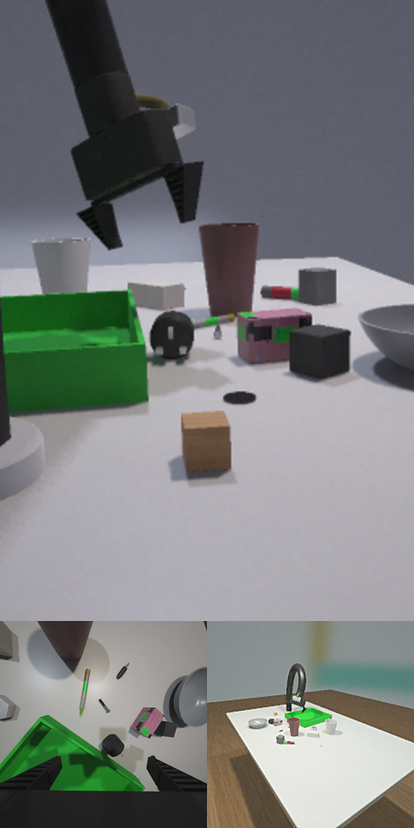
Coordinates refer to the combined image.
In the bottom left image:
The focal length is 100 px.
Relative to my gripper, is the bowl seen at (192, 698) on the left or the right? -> right
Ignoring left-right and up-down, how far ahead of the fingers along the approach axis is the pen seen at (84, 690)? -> ~106 millimetres
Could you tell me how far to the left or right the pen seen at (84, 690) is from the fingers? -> left by 39 millimetres
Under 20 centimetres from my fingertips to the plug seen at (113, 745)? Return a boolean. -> true
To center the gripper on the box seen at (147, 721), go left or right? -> right
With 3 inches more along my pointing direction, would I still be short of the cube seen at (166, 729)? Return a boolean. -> true
